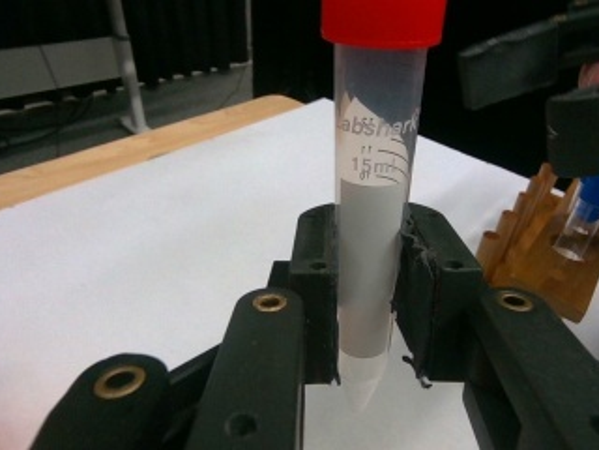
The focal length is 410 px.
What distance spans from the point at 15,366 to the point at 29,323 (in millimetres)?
31

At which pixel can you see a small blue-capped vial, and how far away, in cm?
[588, 212], 19.2 cm

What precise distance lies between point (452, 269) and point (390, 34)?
0.128 ft

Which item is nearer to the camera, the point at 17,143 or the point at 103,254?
the point at 103,254

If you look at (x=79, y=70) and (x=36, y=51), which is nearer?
(x=36, y=51)

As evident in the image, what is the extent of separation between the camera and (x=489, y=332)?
0.187 ft

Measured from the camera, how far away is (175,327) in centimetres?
26.3

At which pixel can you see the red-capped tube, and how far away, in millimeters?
(373, 225), 78 millimeters

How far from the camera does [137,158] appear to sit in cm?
46.6

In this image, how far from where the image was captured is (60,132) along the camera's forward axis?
178.5cm

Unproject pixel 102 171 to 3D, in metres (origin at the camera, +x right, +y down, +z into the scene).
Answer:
(-0.206, -0.056, 0.441)

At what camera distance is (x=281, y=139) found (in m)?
0.48

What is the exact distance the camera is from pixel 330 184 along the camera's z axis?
40.6cm

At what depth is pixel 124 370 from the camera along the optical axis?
0.208 feet

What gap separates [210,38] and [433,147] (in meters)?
2.16

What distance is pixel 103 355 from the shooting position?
245mm

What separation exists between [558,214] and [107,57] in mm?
1768

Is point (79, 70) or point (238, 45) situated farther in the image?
point (238, 45)

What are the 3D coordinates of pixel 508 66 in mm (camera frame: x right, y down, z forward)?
(89, -68, 166)
